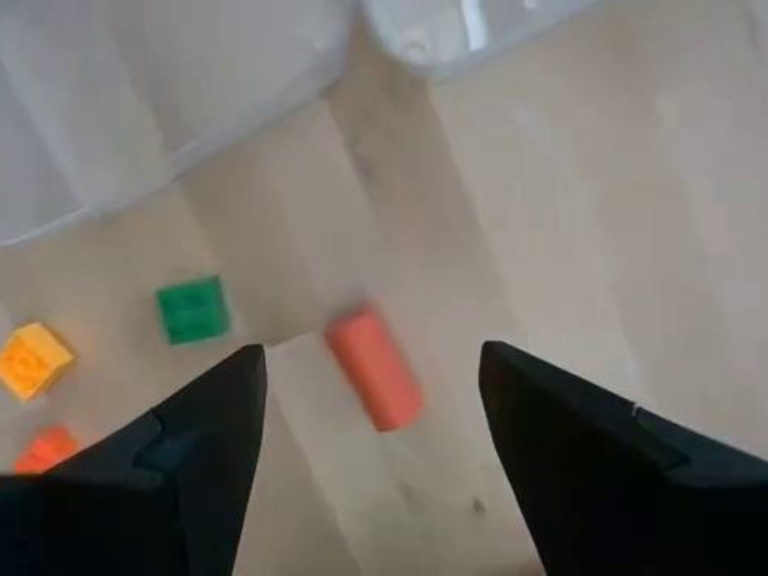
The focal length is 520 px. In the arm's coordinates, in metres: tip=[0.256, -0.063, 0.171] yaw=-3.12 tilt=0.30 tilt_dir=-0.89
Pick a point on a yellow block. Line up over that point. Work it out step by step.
Yellow block: pixel (32, 359)
Where the gripper would land: (405, 284)
Error right in the picture ~ -0.214 m
Error up in the picture ~ -0.046 m
Picture right, in the arm's axes = (cos(yaw), sin(yaw)) = (cos(-3.12), sin(-3.12)) = (-1.000, -0.022)
Picture up, in the arm's axes = (-sin(yaw), cos(yaw)) = (0.022, -1.000)
Move = error right * picture right + error up * picture up = -0.214 * (-1.000, -0.022) + (-0.046) * (0.022, -1.000) = (0.213, 0.051) m
New position = tip + move = (0.256, -0.063) + (0.213, 0.051) = (0.469, -0.012) m
Length of the move = sqrt(0.213**2 + 0.051**2) = 0.219 m
Lined up to begin with (within 0.02 m)? 0.219 >= 0.02, so no
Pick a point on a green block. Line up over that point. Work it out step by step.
Green block: pixel (192, 306)
Where the gripper would land: (405, 284)
Error right in the picture ~ -0.113 m
Error up in the picture ~ -0.013 m
Picture right, in the arm's axes = (cos(yaw), sin(yaw)) = (cos(-3.12), sin(-3.12)) = (-1.000, -0.022)
Picture up, in the arm's axes = (-sin(yaw), cos(yaw)) = (0.022, -1.000)
Move = error right * picture right + error up * picture up = -0.113 * (-1.000, -0.022) + (-0.013) * (0.022, -1.000) = (0.113, 0.015) m
New position = tip + move = (0.256, -0.063) + (0.113, 0.015) = (0.369, -0.048) m
Length of the move = sqrt(0.113**2 + 0.015**2) = 0.114 m
Lined up to begin with (within 0.02 m)? 0.114 >= 0.02, so no
